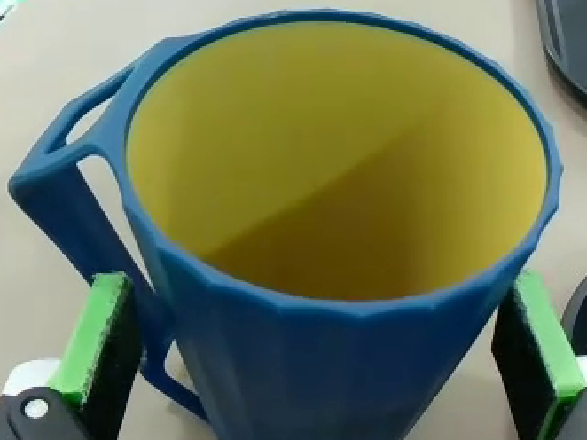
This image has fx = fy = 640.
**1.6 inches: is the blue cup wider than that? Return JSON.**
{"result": true}

